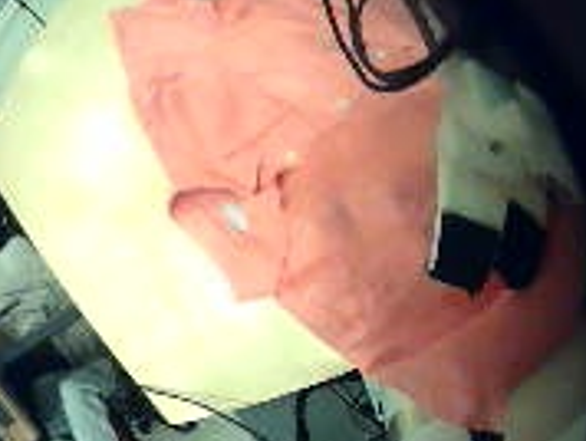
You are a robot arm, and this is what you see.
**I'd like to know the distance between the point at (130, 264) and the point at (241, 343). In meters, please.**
0.207 meters

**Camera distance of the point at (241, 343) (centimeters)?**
31.8 centimeters

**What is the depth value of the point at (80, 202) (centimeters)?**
30.2 centimeters

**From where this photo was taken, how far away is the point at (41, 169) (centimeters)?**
29.5 centimeters

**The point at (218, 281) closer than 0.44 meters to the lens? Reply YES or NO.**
YES

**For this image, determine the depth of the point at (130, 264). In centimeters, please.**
30.9 centimeters

